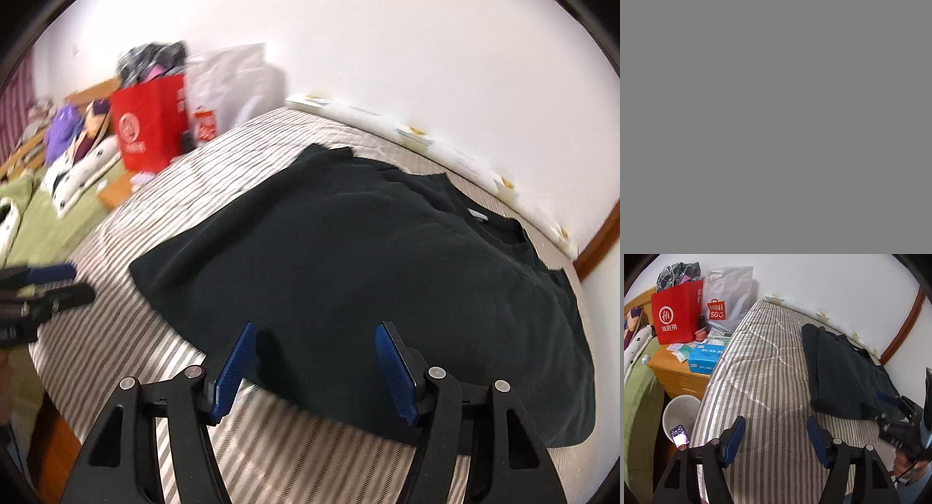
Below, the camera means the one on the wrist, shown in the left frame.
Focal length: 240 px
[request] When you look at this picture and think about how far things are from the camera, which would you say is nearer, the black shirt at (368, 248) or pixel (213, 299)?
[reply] pixel (213, 299)
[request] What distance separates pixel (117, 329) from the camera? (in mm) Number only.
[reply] 157
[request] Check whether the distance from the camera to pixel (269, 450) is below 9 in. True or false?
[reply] true
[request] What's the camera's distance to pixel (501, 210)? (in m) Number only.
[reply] 0.389
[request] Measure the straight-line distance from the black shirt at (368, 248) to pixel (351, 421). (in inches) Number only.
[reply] 5.3
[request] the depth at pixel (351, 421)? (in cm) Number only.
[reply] 12.9
